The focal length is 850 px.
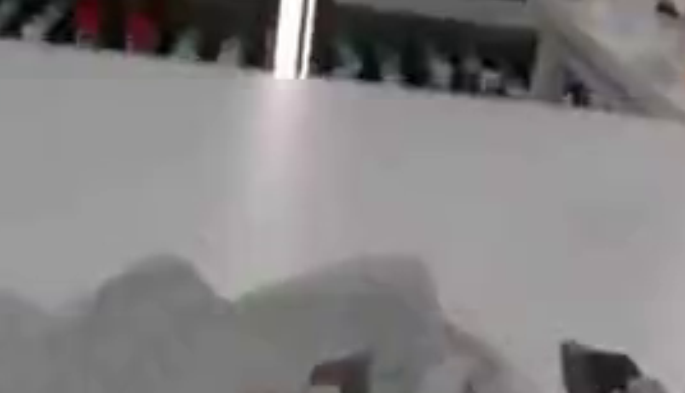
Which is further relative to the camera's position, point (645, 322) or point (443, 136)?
point (443, 136)

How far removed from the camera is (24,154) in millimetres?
443

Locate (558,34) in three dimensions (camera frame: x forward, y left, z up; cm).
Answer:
(109.4, -28.8, 21.5)

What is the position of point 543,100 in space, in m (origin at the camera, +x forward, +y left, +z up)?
(1.216, -0.297, 0.141)

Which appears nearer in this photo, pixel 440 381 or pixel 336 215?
pixel 440 381

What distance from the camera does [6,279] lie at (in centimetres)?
34.0

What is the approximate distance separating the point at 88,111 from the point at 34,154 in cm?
6.6

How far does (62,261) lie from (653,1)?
816 mm

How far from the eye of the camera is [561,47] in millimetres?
1096

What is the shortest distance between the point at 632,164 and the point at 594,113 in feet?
0.327

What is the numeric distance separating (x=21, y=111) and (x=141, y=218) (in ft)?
0.457

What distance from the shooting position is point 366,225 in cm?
42.0

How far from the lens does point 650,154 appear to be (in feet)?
1.892

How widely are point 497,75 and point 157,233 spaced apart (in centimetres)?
110.4

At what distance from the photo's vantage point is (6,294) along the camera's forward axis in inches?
12.76

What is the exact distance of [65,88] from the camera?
533 millimetres

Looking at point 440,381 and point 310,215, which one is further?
point 310,215

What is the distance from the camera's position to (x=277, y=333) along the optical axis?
30.9 cm

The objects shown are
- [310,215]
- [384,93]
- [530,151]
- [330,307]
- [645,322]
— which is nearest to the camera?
[330,307]

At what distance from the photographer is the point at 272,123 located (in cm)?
52.6

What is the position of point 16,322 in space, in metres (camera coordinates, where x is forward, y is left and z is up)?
(0.307, 0.110, -0.043)

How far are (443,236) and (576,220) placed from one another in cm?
8.6

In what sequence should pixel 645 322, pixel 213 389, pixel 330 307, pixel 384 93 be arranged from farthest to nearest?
pixel 384 93 > pixel 645 322 > pixel 330 307 > pixel 213 389
